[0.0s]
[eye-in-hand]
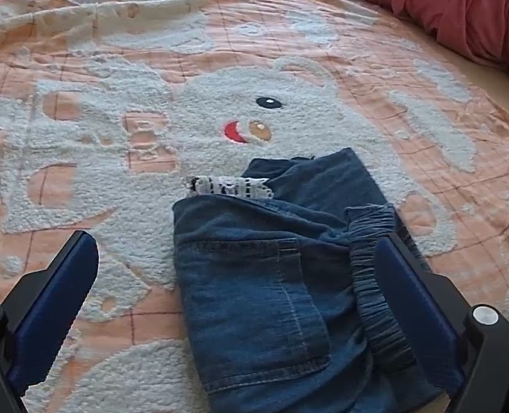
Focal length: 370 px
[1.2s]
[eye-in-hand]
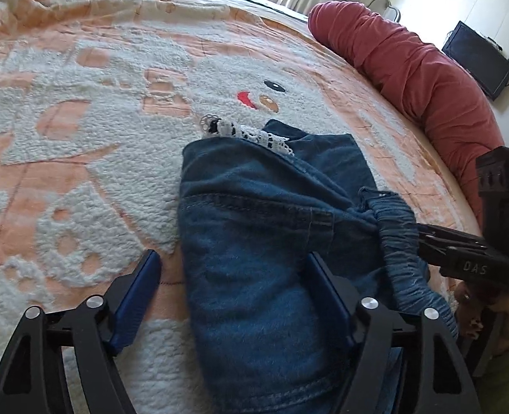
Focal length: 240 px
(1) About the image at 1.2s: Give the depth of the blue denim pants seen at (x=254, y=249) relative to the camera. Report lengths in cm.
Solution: 10.8cm
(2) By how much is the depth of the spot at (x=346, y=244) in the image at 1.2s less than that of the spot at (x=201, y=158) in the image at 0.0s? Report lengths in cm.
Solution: 22.4cm
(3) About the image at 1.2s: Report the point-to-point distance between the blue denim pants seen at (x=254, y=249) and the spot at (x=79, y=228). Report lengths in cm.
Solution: 9.3cm
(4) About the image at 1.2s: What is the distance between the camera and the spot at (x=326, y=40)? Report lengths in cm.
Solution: 70.9cm
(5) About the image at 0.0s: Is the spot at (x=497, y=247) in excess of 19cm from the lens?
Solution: yes
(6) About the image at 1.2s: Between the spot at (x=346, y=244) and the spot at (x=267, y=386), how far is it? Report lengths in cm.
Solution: 8.4cm
